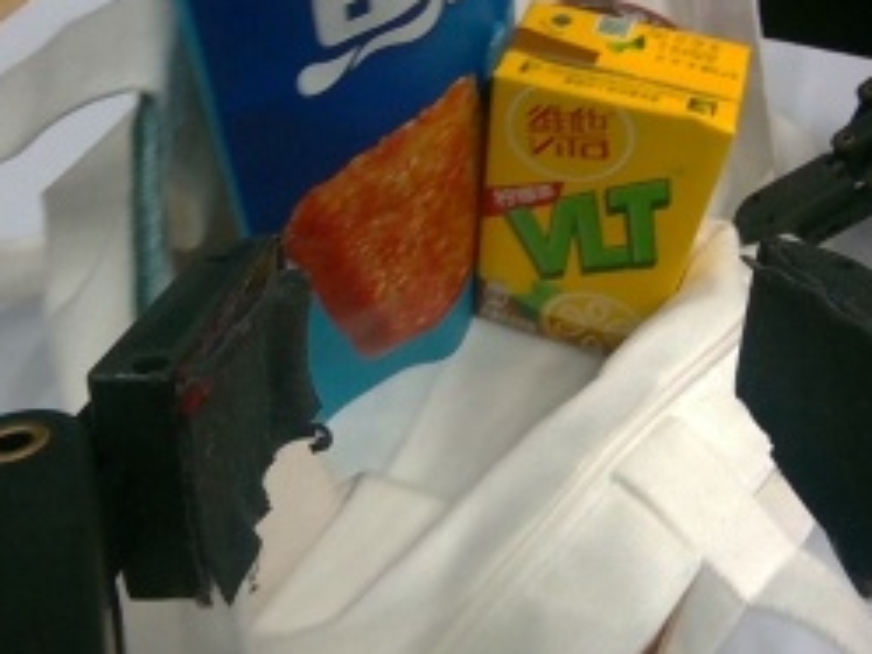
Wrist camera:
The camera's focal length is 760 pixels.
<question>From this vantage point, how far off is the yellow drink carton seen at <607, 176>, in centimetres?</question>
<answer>21.1 cm</answer>
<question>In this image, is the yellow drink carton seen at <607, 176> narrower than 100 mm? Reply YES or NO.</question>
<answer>YES</answer>
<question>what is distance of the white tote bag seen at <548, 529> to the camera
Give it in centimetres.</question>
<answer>16.5 cm</answer>
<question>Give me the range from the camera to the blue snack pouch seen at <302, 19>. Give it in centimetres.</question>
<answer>14.9 cm</answer>
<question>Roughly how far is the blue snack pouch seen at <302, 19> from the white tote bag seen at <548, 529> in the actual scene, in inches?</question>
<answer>4.7 in</answer>
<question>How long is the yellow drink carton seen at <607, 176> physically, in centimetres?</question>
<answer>11.1 cm</answer>
